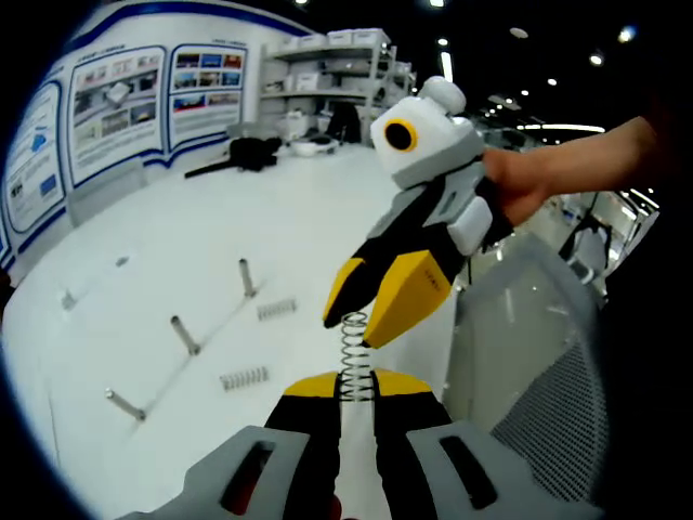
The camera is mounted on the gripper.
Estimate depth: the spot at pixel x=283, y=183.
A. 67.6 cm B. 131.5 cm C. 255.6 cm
A.
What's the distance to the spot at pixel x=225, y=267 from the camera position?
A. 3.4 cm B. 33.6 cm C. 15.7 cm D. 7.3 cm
B.
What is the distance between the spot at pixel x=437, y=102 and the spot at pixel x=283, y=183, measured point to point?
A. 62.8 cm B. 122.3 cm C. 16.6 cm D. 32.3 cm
A.
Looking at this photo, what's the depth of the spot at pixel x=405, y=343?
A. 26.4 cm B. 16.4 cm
A.
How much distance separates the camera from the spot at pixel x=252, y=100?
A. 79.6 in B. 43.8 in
A.
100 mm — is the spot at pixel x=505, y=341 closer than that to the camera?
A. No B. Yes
A.
